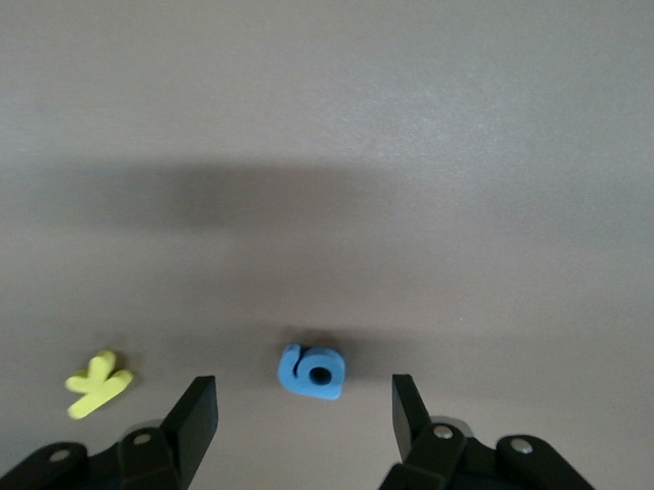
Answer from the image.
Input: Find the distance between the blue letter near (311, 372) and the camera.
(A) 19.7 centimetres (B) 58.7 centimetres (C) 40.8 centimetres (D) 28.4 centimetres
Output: (A) 19.7 centimetres
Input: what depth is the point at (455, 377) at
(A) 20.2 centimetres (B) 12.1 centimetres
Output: (A) 20.2 centimetres
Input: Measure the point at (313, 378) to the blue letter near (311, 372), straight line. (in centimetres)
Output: 0.3 centimetres
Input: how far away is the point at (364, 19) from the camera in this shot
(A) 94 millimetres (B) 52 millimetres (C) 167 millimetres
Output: (C) 167 millimetres
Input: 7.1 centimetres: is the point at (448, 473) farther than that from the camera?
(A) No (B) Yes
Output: (B) Yes
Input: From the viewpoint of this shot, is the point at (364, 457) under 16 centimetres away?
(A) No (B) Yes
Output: (A) No
